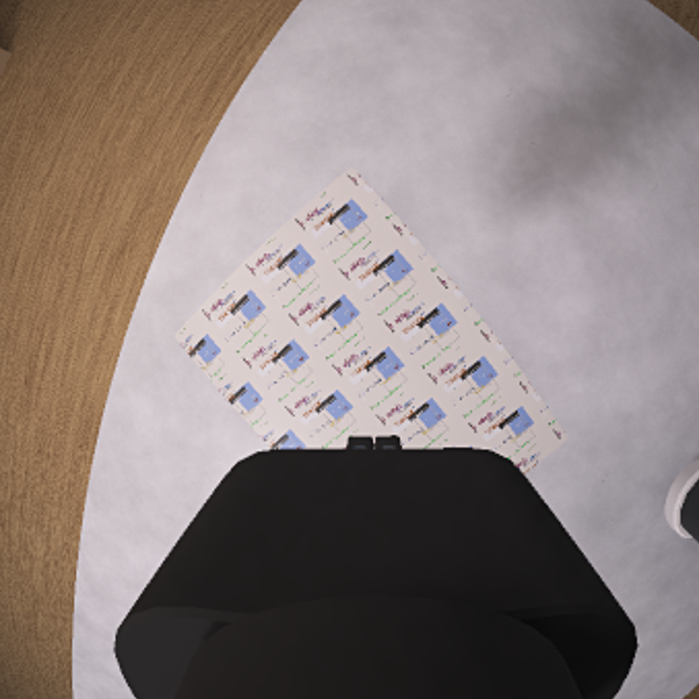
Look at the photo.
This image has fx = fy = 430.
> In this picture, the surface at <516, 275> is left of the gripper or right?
right
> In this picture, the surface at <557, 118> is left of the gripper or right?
right
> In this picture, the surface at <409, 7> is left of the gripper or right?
right
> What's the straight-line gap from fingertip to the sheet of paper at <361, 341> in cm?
18.5
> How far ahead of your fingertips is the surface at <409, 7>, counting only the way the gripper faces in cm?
18.3
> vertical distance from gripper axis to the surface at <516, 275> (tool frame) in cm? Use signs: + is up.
+7.6
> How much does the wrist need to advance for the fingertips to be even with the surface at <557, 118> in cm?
17.6
